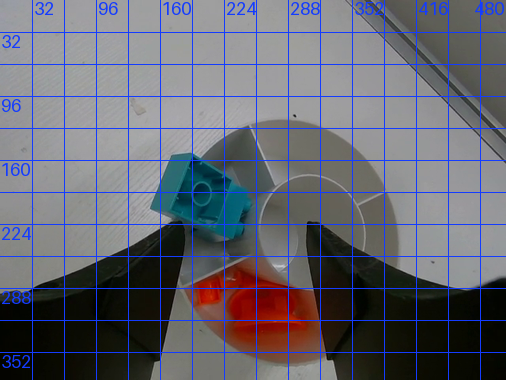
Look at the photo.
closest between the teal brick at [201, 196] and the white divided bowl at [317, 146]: the teal brick
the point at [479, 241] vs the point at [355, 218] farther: the point at [479, 241]
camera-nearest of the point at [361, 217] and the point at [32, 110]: the point at [361, 217]
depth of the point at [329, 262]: 106 millimeters
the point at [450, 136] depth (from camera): 362 millimeters
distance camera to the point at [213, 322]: 193 millimeters
